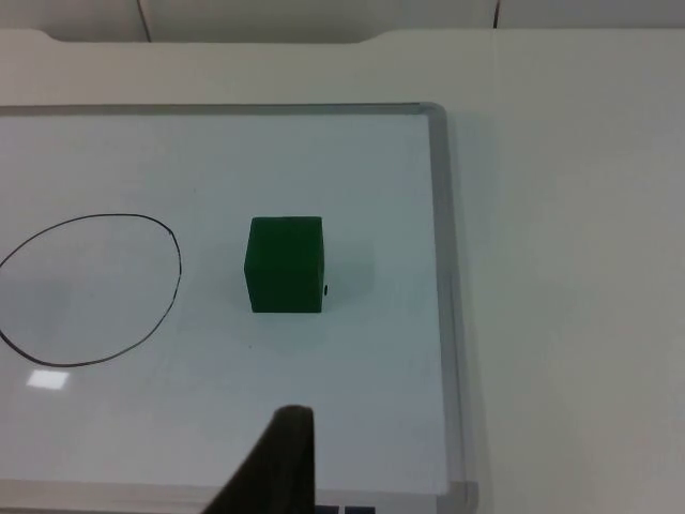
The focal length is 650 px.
1. is the green cube thinner than 0.025 meters across
Write 1 for yes and 0 for no.
0
2. What distance is the green cube from the camera at, in m?
0.426 meters
3. How far does the circle at [89, 286] lie from the point of view of this shot, in m?
0.488 meters
